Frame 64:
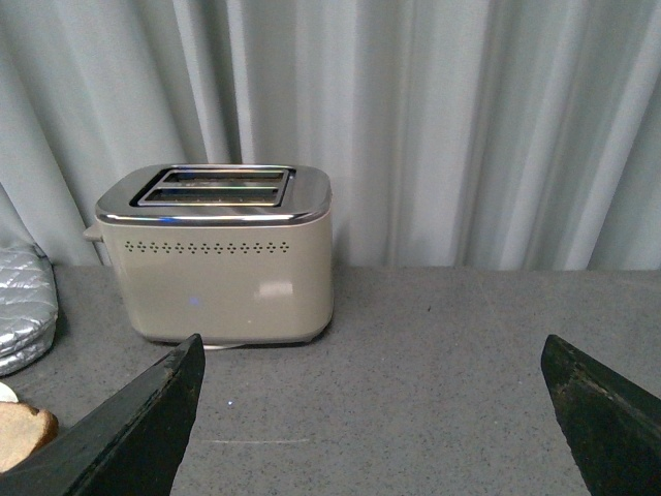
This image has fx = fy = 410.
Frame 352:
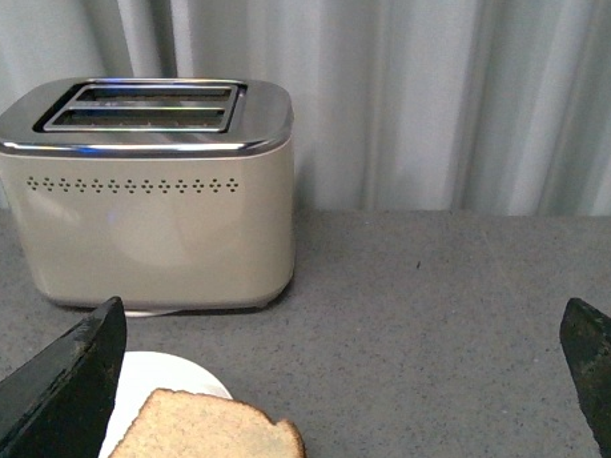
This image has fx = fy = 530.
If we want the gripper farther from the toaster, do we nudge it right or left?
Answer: Right.
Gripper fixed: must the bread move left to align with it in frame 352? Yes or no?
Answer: No.
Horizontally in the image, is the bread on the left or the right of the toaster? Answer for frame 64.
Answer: Left.
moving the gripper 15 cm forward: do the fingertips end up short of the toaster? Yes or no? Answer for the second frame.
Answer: Yes.
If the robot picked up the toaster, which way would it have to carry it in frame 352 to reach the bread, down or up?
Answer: Down.
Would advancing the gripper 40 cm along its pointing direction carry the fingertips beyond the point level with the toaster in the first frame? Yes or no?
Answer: Yes.
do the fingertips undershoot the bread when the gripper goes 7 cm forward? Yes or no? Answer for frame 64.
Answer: Yes.
